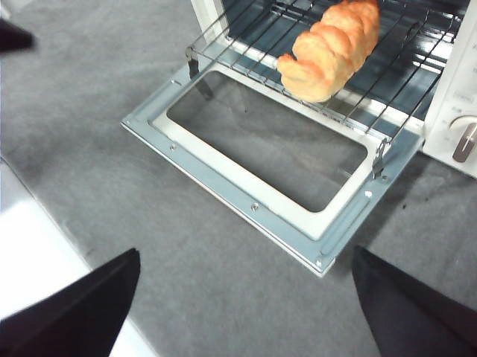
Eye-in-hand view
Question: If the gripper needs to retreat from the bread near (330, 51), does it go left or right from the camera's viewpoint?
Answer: left

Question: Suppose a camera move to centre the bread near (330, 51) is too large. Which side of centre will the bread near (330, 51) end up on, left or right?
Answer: left

